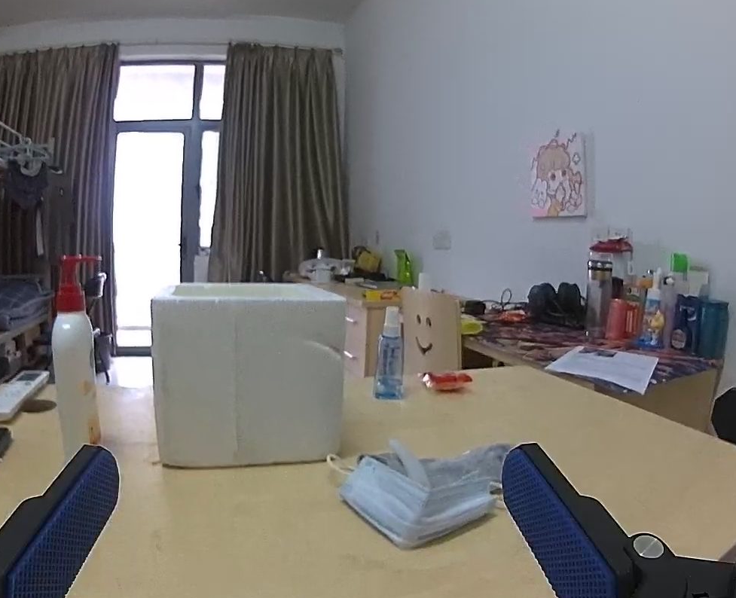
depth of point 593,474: 0.41 m
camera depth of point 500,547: 0.30 m
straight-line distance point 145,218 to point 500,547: 3.94 m
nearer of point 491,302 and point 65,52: Point 491,302
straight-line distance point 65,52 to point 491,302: 3.94 m
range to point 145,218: 3.59 m
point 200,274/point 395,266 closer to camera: Point 395,266
